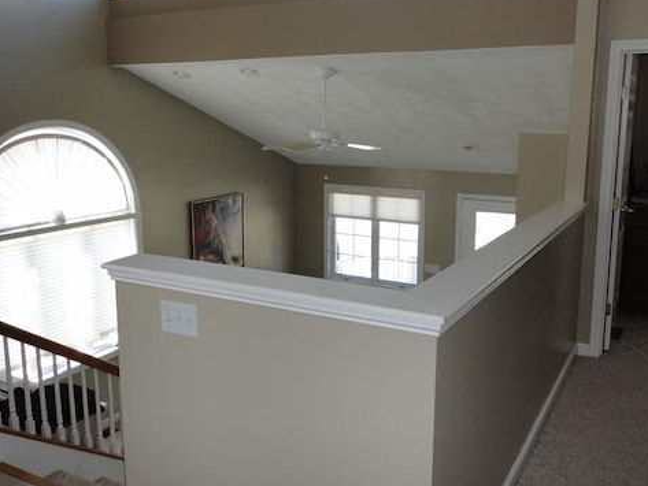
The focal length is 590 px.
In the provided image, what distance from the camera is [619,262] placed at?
384cm

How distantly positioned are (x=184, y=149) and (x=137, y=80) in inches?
43.6

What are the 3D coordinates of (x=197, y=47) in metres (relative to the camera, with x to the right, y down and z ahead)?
(-1.24, -1.93, 5.85)

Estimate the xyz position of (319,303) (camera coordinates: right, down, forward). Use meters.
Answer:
(-0.01, 0.16, 1.60)

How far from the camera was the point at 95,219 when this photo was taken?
21.2 ft

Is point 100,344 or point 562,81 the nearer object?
point 562,81

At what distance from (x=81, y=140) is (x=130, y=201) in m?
0.93

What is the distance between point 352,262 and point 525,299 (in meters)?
7.74

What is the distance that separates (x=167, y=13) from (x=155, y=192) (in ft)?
6.89

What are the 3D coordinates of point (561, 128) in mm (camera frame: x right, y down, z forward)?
(2429, -1179, 5955)

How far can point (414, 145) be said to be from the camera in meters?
7.87

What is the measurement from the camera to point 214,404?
1915 mm

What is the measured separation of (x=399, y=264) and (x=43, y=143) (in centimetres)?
557

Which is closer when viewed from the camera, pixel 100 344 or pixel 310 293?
pixel 310 293

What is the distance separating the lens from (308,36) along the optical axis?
5.28 meters

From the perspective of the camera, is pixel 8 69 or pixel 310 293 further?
pixel 8 69

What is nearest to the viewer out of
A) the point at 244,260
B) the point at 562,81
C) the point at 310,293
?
the point at 310,293

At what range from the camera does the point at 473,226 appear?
8.76 m

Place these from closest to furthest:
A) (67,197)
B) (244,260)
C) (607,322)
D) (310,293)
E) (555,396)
(310,293), (555,396), (607,322), (67,197), (244,260)

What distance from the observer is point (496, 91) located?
18.2ft

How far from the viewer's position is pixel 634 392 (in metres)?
3.16

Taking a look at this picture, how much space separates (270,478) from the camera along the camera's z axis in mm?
1848

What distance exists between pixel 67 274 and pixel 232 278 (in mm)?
5181
